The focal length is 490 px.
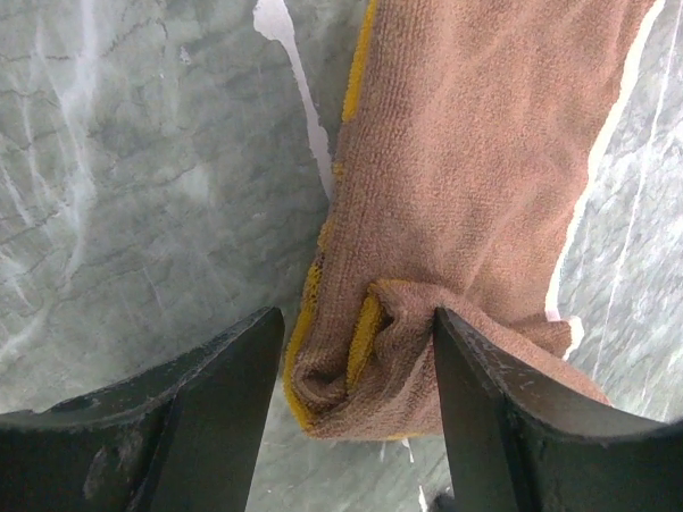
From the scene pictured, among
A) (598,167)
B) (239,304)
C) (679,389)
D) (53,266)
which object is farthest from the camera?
(679,389)

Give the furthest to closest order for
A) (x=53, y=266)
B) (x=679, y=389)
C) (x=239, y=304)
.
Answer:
(x=679, y=389) > (x=239, y=304) > (x=53, y=266)

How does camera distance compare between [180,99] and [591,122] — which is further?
[591,122]

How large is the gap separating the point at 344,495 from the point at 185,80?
0.162 meters

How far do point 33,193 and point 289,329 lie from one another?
0.079 metres

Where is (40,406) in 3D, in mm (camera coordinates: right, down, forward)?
(-75, 38, 126)

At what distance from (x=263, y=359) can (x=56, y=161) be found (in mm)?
69

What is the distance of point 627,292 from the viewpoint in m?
0.277

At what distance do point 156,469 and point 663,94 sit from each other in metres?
0.277

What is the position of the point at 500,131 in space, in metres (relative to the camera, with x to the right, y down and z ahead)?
(0.053, -0.042, 0.161)

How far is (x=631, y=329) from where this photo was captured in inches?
11.54

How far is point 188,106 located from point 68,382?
0.076 meters

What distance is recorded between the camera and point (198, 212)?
0.133 meters

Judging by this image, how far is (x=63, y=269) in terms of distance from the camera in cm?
12.0

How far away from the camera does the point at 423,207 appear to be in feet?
0.493

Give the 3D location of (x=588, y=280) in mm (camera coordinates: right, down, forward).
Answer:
(130, 13, 249)

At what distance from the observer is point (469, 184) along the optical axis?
0.159 metres

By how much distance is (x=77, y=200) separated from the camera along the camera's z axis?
0.117 m

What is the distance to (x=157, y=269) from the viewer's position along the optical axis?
0.431ft

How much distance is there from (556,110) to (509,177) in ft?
0.107

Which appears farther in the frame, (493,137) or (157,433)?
(493,137)

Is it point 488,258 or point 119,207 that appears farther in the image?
point 488,258

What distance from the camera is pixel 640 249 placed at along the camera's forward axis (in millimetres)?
271
